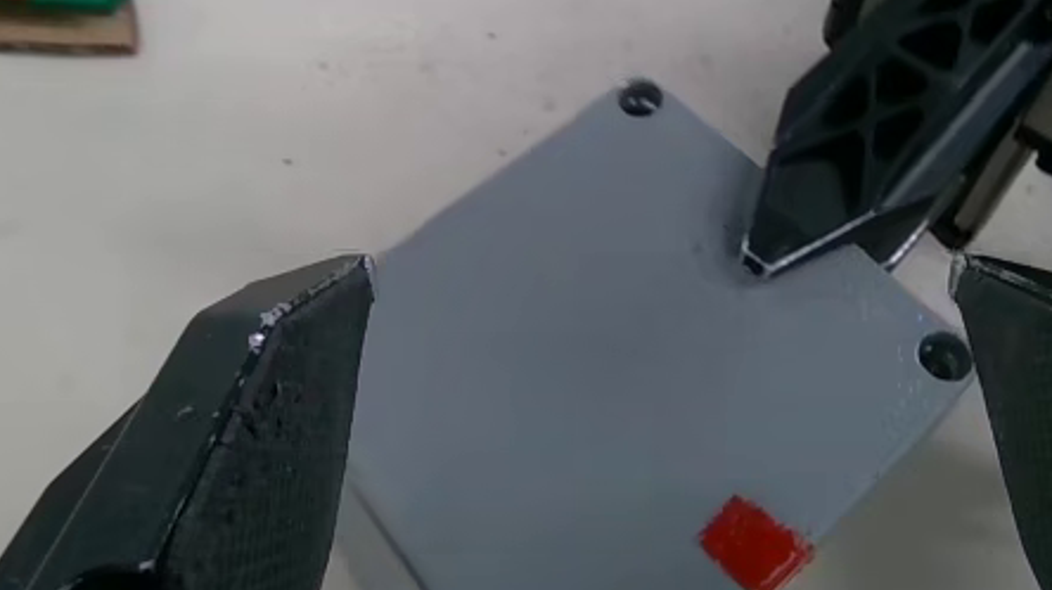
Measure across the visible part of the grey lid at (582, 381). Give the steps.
True size ≈ 5.8 cm
Opposite edges: (422, 226), (718, 513)
Apparent size = √((718 - 422)² + (513 - 226)²) = 412 px
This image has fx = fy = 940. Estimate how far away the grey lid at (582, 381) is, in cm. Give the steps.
Distance from the camera = focal length · true size / apparent size = 940 · 5.8 / 412 = 13.2 cm
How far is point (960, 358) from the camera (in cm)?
13.0
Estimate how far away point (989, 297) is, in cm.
9.8
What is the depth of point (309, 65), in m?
0.221
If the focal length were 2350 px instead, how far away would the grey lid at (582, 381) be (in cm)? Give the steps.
Distance from the camera = focal length · true size / apparent size = 2350 · 5.8 / 412 = 33.1 cm
